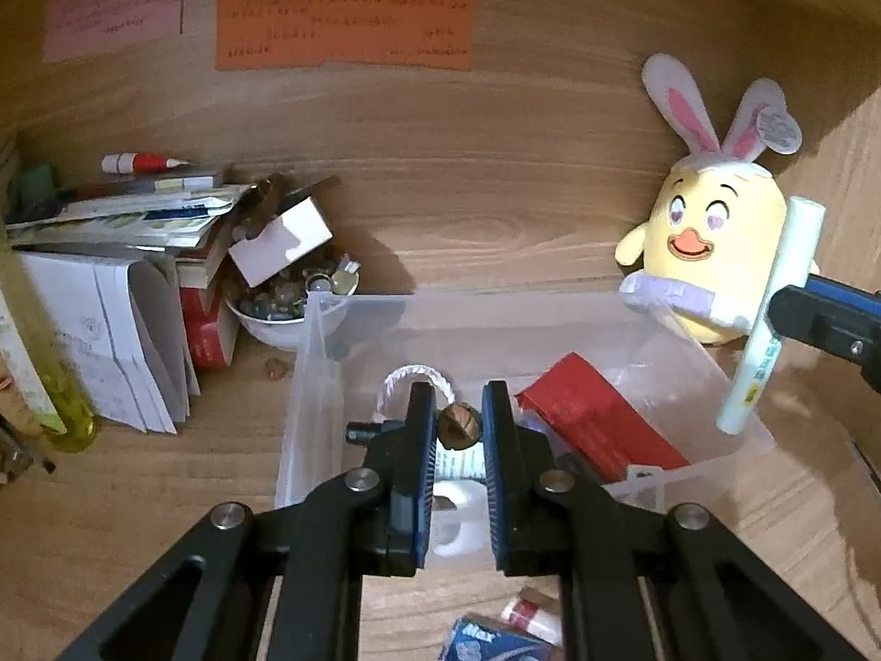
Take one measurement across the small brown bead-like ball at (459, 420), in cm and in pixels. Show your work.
True size ≈ 1.5 cm
Edges: (459, 402), (459, 450)
Apparent size = 450 - 402 = 48 px
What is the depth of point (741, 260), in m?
0.315
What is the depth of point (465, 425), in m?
0.125
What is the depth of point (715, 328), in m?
0.330
